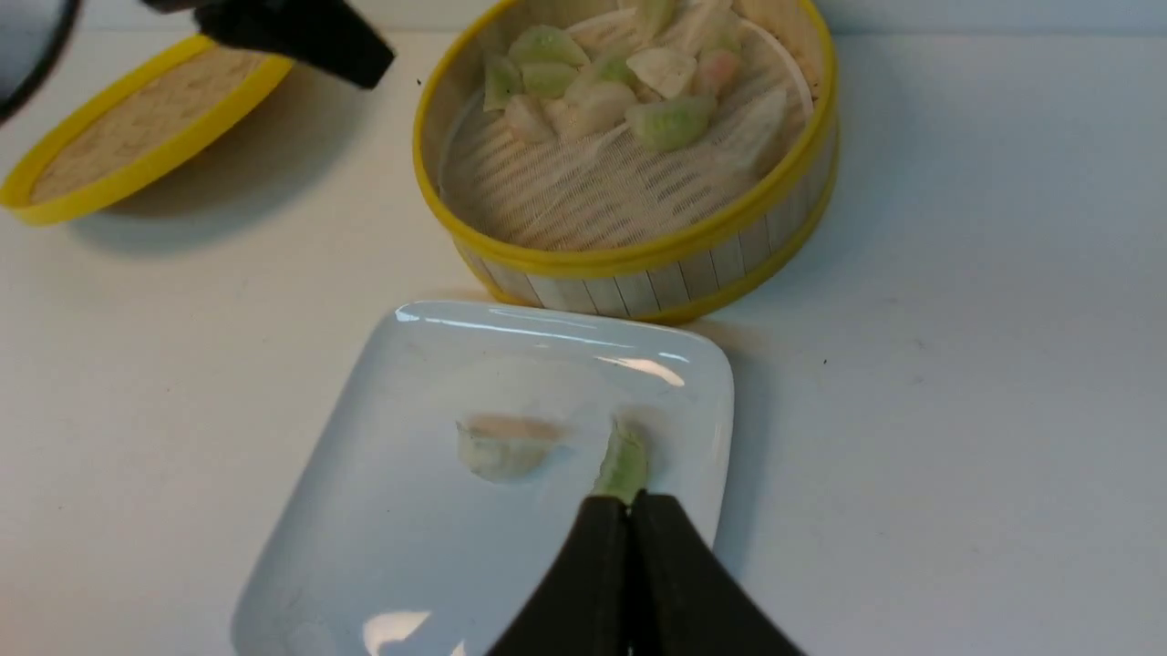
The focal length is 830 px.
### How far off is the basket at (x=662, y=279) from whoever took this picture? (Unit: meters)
Roughly 0.458 m.

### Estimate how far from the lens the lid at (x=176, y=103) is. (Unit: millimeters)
I'd estimate 699 mm.

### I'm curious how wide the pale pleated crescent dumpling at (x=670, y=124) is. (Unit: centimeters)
Best guess: 3.0 cm.

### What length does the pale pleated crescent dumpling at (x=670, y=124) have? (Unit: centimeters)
Maybe 5.0 cm.

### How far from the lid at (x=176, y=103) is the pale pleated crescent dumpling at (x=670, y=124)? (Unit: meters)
I'd say 0.445 m.

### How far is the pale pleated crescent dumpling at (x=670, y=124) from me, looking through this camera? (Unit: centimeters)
Depth: 51.5 cm.

